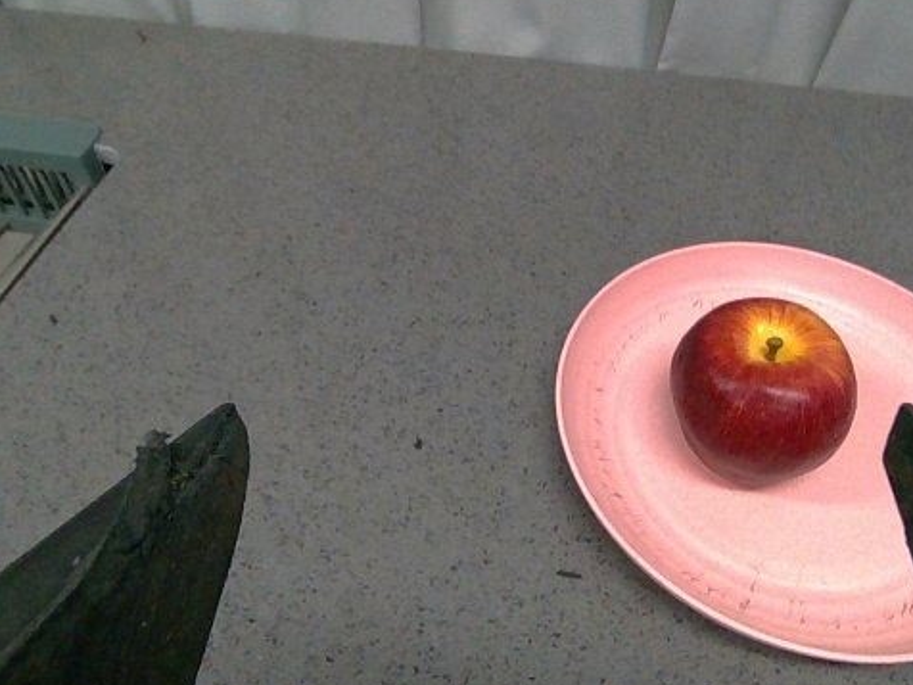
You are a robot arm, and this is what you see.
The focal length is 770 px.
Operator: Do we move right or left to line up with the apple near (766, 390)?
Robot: Right.
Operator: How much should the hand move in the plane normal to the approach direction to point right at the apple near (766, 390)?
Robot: 10.4 centimetres right and 12.5 centimetres down.
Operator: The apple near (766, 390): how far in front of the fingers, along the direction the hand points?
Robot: 17.2 centimetres.
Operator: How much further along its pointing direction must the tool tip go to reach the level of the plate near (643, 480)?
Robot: 18.7 centimetres.
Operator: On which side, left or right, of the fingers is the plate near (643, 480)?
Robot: Right.
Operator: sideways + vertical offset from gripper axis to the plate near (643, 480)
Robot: 6.3 centimetres right and 18.9 centimetres down.
